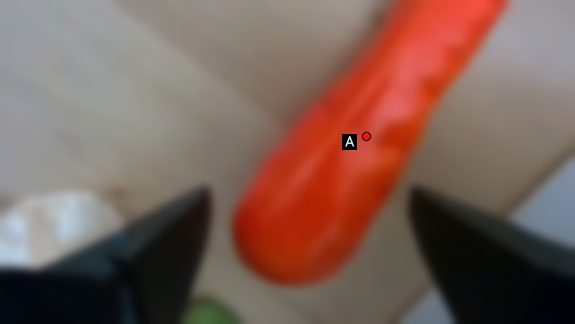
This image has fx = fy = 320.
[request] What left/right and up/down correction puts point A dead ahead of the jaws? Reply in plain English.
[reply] Move 1.1cm to the right and 2.8cm up.
